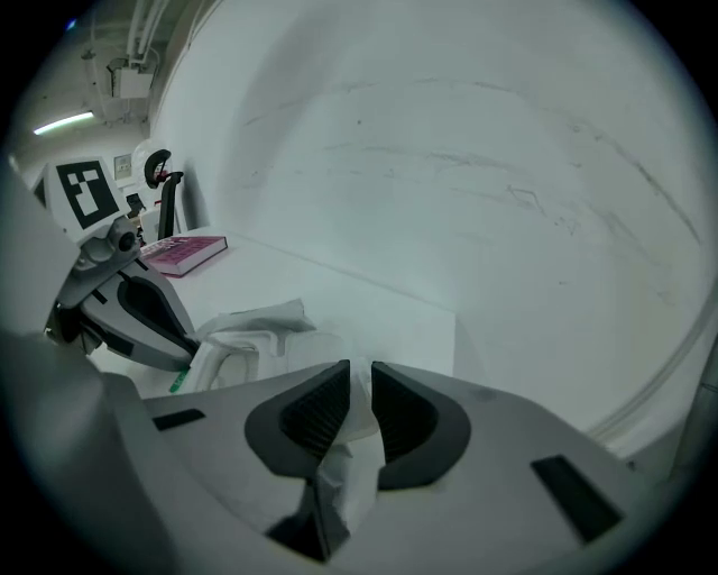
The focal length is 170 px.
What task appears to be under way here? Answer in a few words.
Handling a white plastic item with two grippers
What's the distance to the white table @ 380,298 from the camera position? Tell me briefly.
Around 26.3 centimetres.
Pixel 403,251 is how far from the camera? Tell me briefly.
Roughly 24.7 centimetres.
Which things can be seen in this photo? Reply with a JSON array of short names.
["gripper", "second gripper", "black and white square marker", "book", "white table", "white wall", "ceiling light", "pipes", "white plastic item"]
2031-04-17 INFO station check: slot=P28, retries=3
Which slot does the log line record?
The log line records slot P28.
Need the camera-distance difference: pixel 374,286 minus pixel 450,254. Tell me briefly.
7.0 centimetres farther.
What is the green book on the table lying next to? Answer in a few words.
The book is pinkish-purple, not green; it's by the wall.
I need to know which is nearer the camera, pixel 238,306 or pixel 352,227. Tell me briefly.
Pixel 238,306 is closer.
